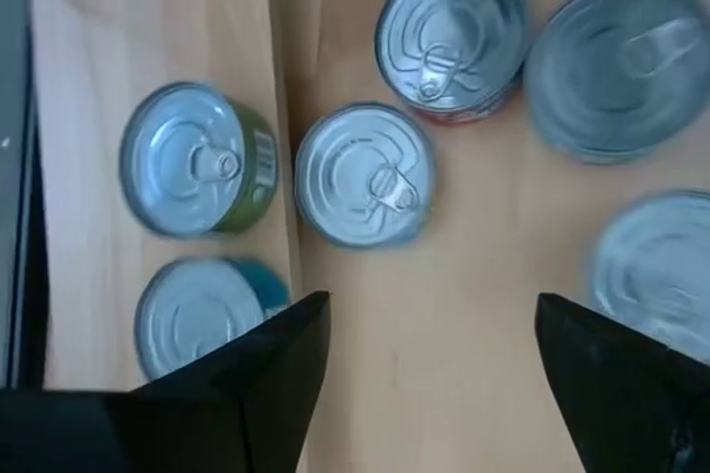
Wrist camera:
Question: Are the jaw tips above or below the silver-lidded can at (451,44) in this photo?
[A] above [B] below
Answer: [B]

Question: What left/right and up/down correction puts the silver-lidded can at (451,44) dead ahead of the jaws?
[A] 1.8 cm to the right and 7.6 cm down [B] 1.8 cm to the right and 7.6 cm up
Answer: [B]

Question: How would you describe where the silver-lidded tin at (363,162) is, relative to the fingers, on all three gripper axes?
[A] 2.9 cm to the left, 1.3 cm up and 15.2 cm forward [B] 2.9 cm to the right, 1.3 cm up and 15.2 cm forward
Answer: [A]

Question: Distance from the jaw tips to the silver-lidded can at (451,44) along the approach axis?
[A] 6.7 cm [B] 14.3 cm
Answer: [B]

